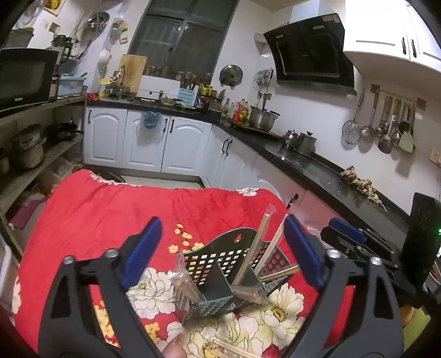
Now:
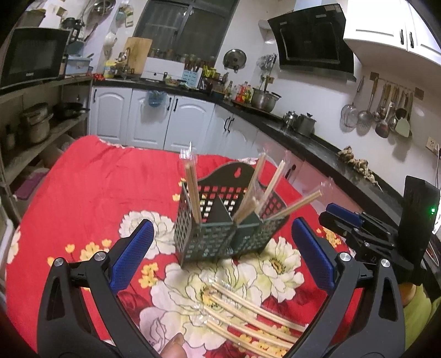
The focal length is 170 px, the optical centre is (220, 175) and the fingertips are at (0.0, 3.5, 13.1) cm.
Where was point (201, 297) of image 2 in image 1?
[203, 353]
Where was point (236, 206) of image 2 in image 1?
[237, 267]
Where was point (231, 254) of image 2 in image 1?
[232, 309]
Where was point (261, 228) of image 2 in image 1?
[264, 289]
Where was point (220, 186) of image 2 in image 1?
[219, 252]
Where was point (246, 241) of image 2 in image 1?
[247, 300]
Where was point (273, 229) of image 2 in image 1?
[276, 285]
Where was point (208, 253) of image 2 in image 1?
[209, 313]
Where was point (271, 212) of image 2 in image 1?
[274, 267]
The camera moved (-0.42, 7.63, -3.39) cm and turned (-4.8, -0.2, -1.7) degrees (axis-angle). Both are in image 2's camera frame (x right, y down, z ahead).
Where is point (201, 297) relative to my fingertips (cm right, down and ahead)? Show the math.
In image 1: (203, 353)
Lens distortion: too large to triangulate
Depth ≈ 20.5 cm
Right of the camera ≈ -2.9 cm
Down from the camera ≈ 18.4 cm
From the fingertips = (right, down, depth) - fingertips = (-2.9, 18.4, 20.5) - (0.0, 3.5, 13.1) = (-2.9, 14.9, 7.4) cm
Between the fingers? no
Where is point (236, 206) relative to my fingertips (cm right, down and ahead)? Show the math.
In image 1: (237, 267)
Lens distortion: too large to triangulate
Depth ≈ 30.9 cm
Right of the camera ≈ 3.0 cm
Down from the camera ≈ 5.8 cm
From the fingertips = (right, down, depth) - fingertips = (3.0, 5.8, 30.9) - (0.0, 3.5, 13.1) = (3.0, 2.3, 17.8) cm
Between the fingers? no
